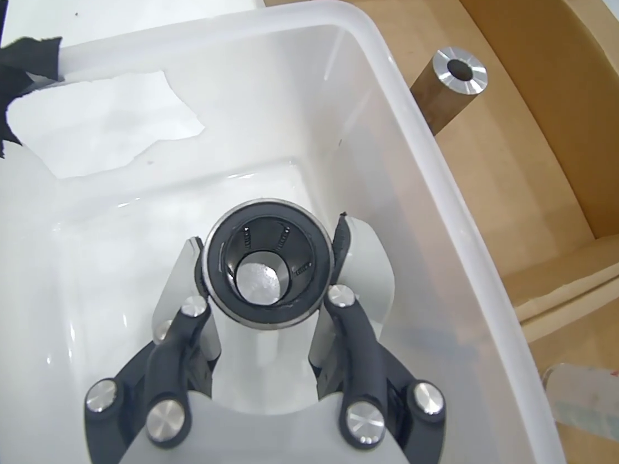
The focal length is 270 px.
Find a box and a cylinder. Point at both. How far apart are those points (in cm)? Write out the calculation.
Box: at (543, 157), depth: about 20.4 cm
Cylinder: at (455, 77), depth: about 15.3 cm
Gap across the image: about 11.8 cm
Depth gap = 20.4 - 15.3 = 5.1 cm
Distance = sqrt(gap across the image^2 + depth gap^2) = sqrt(11.8^2 + 5.1^2) = 12.9 cm
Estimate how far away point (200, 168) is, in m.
0.171
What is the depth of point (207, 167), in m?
0.171
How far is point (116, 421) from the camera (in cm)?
6.2
